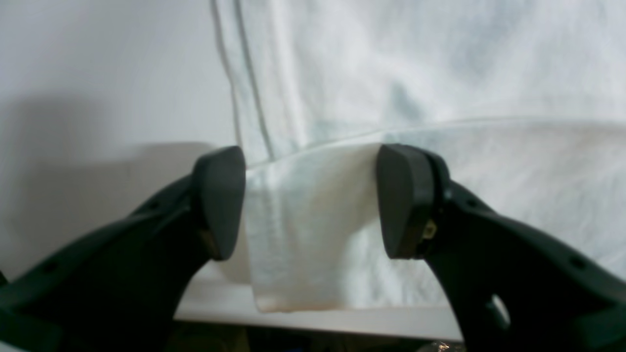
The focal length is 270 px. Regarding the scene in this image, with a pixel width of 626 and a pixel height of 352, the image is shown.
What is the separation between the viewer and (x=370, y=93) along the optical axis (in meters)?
0.124

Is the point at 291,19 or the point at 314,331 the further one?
the point at 314,331

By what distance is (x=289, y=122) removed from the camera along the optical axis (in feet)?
0.420

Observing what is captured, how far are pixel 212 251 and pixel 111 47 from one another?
0.374ft

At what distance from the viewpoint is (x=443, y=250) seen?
8.3 centimetres

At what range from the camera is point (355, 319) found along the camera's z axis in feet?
0.520

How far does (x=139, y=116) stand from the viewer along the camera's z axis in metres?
0.137

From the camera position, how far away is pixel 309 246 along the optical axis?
5.59 inches

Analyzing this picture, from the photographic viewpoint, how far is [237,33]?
0.118 metres

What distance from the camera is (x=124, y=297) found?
0.063 meters

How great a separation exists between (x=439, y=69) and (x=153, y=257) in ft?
0.436

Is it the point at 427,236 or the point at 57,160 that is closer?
the point at 427,236

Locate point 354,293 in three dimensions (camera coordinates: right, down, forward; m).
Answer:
(0.020, 0.064, 0.148)

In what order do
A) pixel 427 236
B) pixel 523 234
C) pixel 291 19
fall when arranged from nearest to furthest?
pixel 523 234 → pixel 427 236 → pixel 291 19

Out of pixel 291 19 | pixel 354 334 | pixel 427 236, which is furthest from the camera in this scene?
pixel 354 334

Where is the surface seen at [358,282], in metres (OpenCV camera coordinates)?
(0.022, 0.057, 0.147)

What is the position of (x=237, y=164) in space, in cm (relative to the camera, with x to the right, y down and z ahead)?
(-3.2, -0.6, 10.7)

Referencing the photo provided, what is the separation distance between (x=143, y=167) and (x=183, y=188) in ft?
0.277

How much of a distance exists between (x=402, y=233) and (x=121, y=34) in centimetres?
15.1

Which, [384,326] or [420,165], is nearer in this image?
[420,165]

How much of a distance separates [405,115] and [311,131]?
0.045 m

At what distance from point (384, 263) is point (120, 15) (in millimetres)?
177

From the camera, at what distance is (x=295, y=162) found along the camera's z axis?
0.129m
